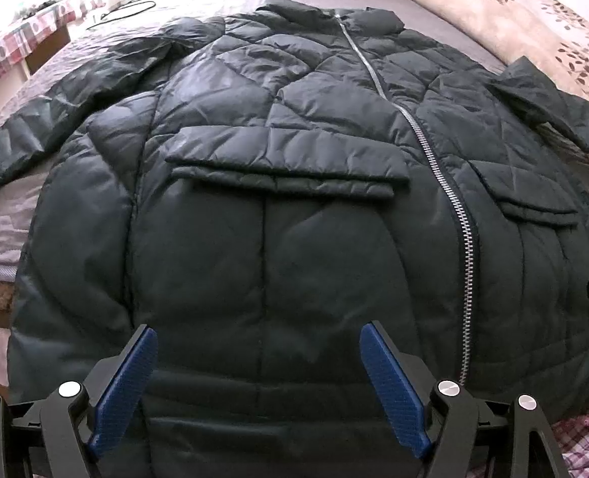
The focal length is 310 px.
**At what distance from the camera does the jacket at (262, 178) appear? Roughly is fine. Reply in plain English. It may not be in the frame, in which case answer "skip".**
It's 162 mm away.

